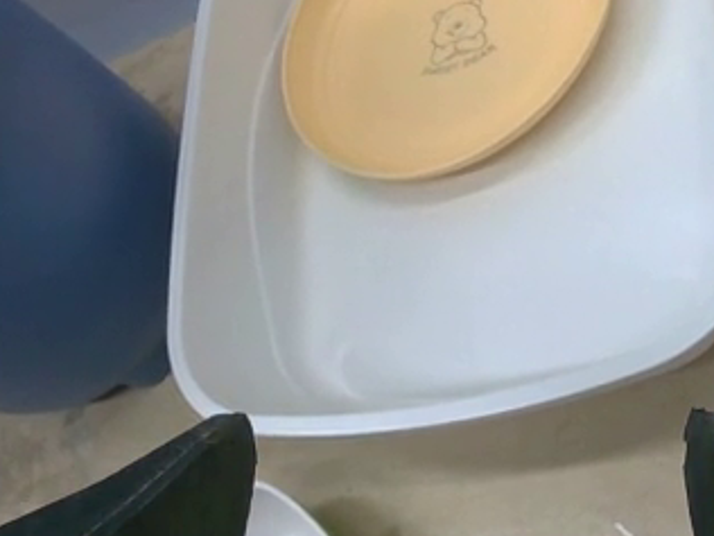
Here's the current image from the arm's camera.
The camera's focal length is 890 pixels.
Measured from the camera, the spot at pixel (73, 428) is 56 cm away.
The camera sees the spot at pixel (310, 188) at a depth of 51 cm.
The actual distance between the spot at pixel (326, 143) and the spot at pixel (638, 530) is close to 26 cm.
